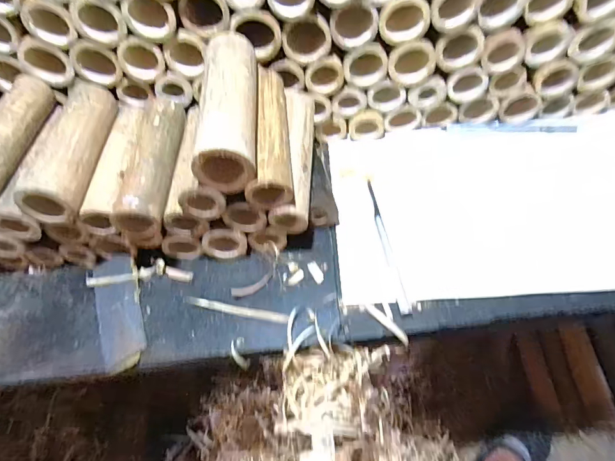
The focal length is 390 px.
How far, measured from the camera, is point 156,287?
0.46m

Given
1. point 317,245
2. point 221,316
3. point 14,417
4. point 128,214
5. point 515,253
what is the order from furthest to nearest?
1. point 14,417
2. point 515,253
3. point 317,245
4. point 221,316
5. point 128,214

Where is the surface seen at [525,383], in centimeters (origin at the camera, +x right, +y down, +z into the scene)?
(49.8, 35.1, 89.8)

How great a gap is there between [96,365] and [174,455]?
0.50 meters

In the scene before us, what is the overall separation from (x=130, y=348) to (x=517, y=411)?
2.841ft

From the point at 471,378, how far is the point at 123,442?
82.9cm

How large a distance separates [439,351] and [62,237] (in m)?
0.79

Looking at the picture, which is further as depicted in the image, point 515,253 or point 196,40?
point 515,253

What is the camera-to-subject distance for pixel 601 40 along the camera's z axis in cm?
48.3

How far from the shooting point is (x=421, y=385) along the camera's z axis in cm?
87.4

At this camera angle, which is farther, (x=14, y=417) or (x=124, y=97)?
(x=14, y=417)

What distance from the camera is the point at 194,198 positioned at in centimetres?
38.8

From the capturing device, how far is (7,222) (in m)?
0.41

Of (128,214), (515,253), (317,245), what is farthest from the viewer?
(515,253)

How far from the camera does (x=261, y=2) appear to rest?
41.7 cm

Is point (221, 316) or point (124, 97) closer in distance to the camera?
point (221, 316)

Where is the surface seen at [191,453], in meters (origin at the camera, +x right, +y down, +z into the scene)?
(-0.238, 0.456, 0.788)

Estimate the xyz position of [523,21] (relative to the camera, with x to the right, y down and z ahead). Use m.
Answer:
(0.261, -0.252, 0.472)

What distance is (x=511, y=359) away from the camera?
0.91 meters

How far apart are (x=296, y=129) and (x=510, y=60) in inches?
11.33

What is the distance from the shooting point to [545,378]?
35.13 inches

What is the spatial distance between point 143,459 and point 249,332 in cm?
72.4
